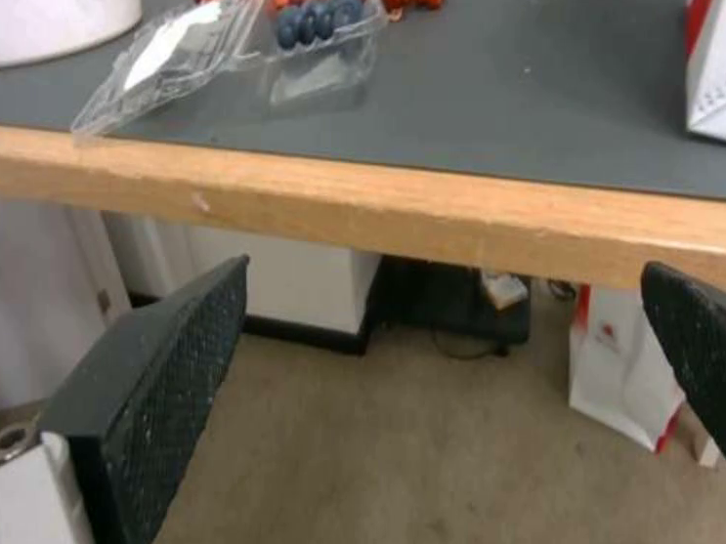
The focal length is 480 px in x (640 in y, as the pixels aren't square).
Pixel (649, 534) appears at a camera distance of 90 cm.
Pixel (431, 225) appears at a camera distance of 23 cm.
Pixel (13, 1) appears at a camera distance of 41 cm.
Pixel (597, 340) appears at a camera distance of 100 cm.
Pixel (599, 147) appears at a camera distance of 26 cm.
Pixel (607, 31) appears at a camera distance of 40 cm.
